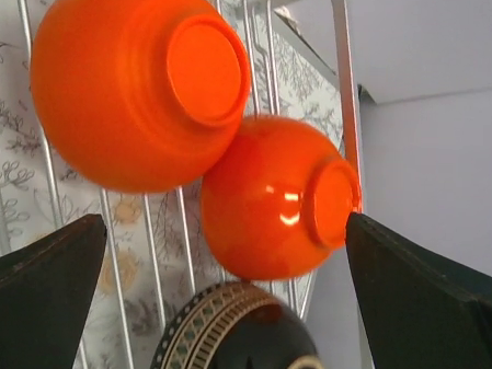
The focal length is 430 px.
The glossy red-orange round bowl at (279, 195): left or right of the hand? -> Right
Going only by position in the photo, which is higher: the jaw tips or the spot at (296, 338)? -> The jaw tips
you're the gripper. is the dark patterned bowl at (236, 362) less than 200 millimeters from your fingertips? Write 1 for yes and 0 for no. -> 1
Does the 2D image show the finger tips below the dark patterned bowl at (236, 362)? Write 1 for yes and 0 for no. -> 0
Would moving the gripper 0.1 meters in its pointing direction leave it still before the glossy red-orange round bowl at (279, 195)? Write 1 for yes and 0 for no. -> 0
